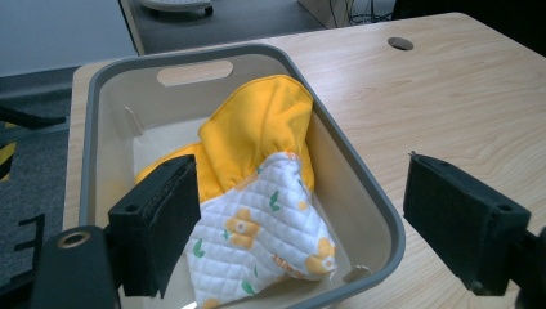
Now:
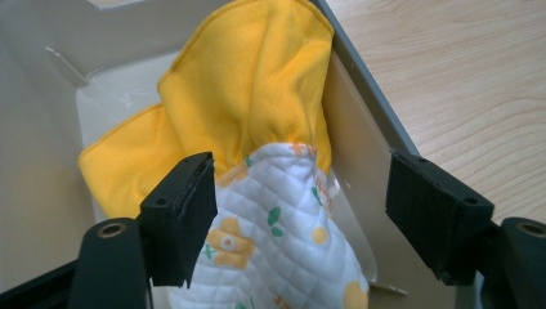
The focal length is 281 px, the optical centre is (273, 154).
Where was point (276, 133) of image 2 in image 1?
[277, 146]
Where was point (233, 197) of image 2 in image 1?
[247, 195]
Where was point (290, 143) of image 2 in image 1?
[285, 152]
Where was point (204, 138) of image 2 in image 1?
[227, 161]
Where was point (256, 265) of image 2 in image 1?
[260, 241]
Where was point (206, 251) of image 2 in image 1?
[224, 234]
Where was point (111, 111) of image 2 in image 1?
[156, 152]
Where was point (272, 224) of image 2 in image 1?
[272, 205]
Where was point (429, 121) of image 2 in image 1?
[389, 169]
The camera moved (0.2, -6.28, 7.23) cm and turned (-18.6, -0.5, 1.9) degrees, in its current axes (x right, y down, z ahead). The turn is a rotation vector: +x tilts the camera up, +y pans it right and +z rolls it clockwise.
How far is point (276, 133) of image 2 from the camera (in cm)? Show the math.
Match in image 1: (277, 146)
Lens distortion: small
With the camera's turn undone = (277, 146) rotated by (18.6, 0.5, -1.9) degrees = (278, 50)
Shift in y = 50 − 133 = -83 px
Pixels from centre = 50 − 154 = -104 px
Depth = (focal length × move down − pixels from centre × move ahead) ÷ shift = (281 × (-6.28) − (-104) × 7.23) ÷ (-83) = (-1764.68 − (-751.92)) ÷ (-83) = -1012.76 ÷ (-83) = 12.2 cm
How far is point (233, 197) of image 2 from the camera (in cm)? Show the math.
Match in image 1: (247, 195)
Lens distortion: small
With the camera's turn undone = (247, 195) rotated by (18.6, 0.5, -1.9) degrees = (249, 104)
Shift in y = 104 − 197 = -93 px
Pixels from centre = 104 − 154 = -50 px
Depth = (focal length × move down − pixels from centre × move ahead) ÷ shift = (281 × (-6.28) − (-50) × 7.23) ÷ (-93) = (-1764.68 − (-361.5)) ÷ (-93) = -1403.18 ÷ (-93) = 15.1 cm
